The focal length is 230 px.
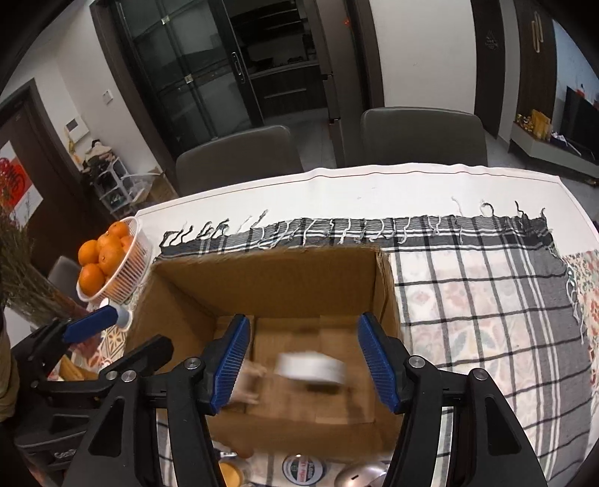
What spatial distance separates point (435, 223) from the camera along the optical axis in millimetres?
354

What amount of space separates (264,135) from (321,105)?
110.24 inches

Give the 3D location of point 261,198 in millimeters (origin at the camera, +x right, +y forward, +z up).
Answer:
(-92, 497, 132)

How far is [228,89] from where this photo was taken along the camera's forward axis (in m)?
1.074

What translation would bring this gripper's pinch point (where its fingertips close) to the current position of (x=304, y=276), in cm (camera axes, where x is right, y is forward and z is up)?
(0.0, 7.9, 2.0)

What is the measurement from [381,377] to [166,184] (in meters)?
1.879

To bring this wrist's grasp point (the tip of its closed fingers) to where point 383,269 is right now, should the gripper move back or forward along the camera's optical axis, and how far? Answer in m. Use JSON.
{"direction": "forward", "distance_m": 0.032}

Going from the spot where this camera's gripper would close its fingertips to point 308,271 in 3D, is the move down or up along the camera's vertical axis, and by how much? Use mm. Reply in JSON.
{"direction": "up", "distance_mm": 24}

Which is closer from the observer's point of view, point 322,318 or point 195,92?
point 322,318

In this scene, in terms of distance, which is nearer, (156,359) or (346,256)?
(156,359)

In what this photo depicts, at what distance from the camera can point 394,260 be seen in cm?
33.0

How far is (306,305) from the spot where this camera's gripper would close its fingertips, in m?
0.132

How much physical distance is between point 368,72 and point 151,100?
1.402 m

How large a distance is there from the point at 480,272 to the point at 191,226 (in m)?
0.592

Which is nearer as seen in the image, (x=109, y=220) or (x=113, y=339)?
(x=113, y=339)

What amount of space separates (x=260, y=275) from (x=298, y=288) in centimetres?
4.2

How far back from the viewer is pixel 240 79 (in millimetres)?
1001

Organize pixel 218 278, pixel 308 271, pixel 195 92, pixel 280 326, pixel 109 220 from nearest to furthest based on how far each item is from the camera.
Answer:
1. pixel 308 271
2. pixel 218 278
3. pixel 280 326
4. pixel 195 92
5. pixel 109 220

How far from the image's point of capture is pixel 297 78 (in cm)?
234.6

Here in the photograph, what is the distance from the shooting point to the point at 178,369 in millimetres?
69

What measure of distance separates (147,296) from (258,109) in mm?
1358

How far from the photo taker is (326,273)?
20.2 centimetres

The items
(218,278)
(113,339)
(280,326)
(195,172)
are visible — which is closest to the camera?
(218,278)

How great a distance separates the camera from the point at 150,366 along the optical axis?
0.307 feet

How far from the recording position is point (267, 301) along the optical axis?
0.259m

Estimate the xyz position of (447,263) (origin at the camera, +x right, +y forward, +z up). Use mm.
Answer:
(222, 305, -8)

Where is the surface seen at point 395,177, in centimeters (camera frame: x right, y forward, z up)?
(19.9, 44.9, 17.3)
